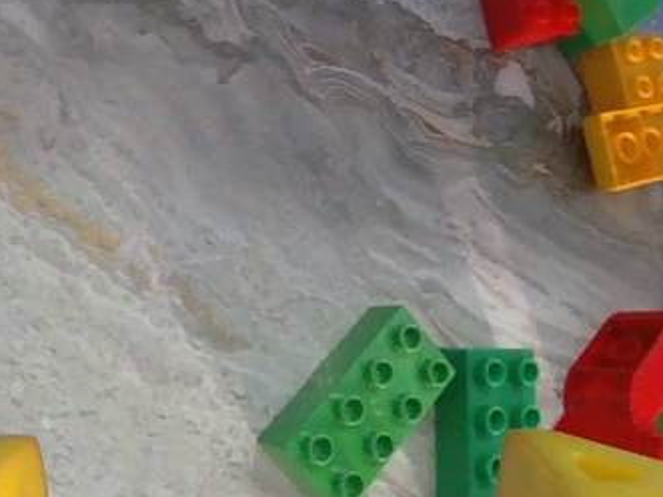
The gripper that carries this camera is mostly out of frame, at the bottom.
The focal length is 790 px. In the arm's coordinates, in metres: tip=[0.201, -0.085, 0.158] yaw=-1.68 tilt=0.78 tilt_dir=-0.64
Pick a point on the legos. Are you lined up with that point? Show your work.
Legos: pixel (645, 143)
Spot straight below the gripper: (33, 399)
Offset right in the picture: about 0.242 m
Offset up in the picture: about 0.098 m
Picture right, in the arm's axes = (cos(yaw), sin(yaw)) = (cos(-1.68), sin(-1.68)) = (-0.109, -0.994)
Picture up, in the arm's axes = (-sin(yaw), cos(yaw)) = (0.994, -0.109)
Move = offset right * picture right + offset up * picture up = 0.242 * (-0.109, -0.994) + 0.098 * (0.994, -0.109) = (0.071, -0.251) m
Target = tip + move = (0.201, -0.085) + (0.071, -0.251) = (0.272, -0.336) m
Length of the move = sqrt(0.071^2 + (-0.251)^2) = 0.261 m
Lined up (within 0.02 m)? 0.261 >= 0.02, so no
